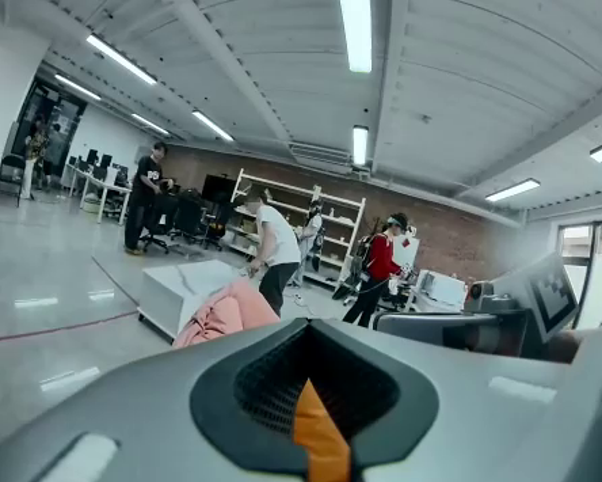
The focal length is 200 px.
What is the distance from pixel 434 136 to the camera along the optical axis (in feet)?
7.914

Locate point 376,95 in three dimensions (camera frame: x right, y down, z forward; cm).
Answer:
(93.3, -178.7, 207.8)

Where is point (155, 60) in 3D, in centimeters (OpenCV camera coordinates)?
(-232.7, -276.4, 209.4)

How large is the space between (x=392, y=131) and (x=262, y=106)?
2096 mm

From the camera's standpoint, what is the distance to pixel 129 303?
4.996ft

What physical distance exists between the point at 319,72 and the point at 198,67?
1.876m

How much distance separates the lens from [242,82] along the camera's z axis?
2242 mm

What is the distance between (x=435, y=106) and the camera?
1.843m

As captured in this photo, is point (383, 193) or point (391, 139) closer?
point (391, 139)

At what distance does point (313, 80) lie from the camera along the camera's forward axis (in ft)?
7.004

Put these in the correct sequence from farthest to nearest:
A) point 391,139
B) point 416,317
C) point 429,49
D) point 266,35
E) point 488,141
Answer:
point 391,139 > point 488,141 > point 266,35 > point 429,49 > point 416,317

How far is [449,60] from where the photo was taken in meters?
1.174

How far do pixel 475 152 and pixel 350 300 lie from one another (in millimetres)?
3241

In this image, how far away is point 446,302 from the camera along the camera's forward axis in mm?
1805

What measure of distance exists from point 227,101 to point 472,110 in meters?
3.850

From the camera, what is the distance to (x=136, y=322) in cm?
134.7

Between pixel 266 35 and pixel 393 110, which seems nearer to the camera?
pixel 266 35

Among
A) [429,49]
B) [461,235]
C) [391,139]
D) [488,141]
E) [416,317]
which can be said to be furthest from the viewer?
[461,235]

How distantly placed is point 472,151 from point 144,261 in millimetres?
5022

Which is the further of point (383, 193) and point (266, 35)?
point (383, 193)

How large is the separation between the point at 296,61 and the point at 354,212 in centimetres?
316.1

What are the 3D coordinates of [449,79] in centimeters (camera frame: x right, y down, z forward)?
(147.8, -157.5, 138.4)

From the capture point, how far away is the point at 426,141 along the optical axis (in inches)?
103.10
